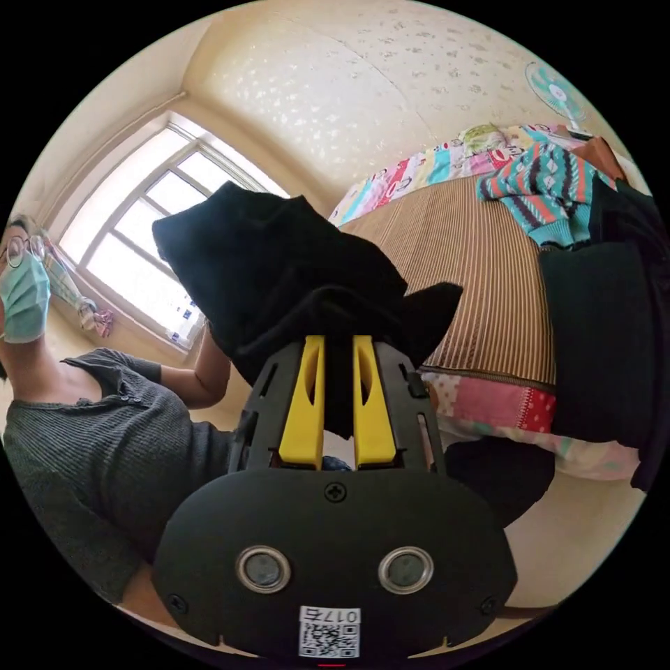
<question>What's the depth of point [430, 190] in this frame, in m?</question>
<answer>0.748 m</answer>
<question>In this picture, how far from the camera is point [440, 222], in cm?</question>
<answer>60.8 cm</answer>
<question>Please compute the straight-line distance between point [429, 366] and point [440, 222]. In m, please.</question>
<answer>0.586 m</answer>
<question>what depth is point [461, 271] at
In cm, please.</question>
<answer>45.7 cm</answer>
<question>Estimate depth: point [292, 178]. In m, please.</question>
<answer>1.895 m</answer>
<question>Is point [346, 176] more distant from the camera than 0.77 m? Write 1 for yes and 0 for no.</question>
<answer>1</answer>
